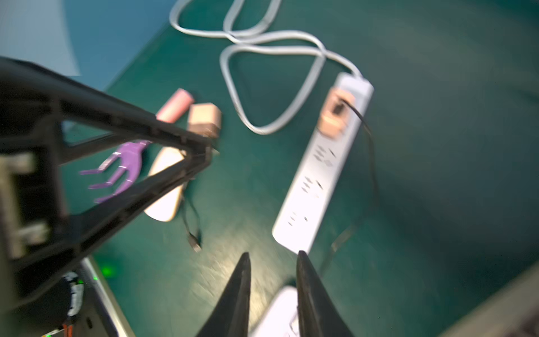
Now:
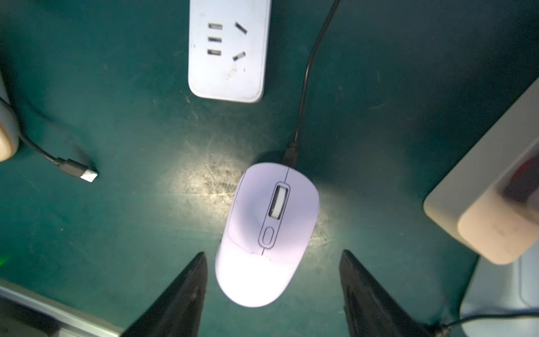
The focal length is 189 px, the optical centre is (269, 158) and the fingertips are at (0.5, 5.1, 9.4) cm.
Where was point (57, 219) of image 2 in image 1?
[162, 264]
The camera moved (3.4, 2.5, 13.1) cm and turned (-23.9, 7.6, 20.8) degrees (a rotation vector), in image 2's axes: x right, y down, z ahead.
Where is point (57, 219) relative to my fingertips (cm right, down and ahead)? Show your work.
Same point in image 1: (162, 264)
Lens distortion: small
With the camera's turn undone = (162, 264) rotated by (23.9, -7.6, -20.8) degrees = (176, 212)
Parallax in x = 176 - 57 = 119 px
Pixels from centre = 176 - 269 = -93 px
Depth = (focal length * move right - pixels from centre * move ahead) / parallax = (189 * 3.4 - (-93) * 13.1) / 119 = (642.6 - (-1218.3)) / 119 = 1860.9 / 119 = 15.6 cm
Right of the camera ≈ -17.6 cm
Down from the camera ≈ 4.7 cm
Offset = (right, down, depth) - fingertips = (-17.6, 4.7, 15.6) - (0.5, 5.1, 9.4) = (-18.1, -0.4, 6.2) cm
Between the fingers? no
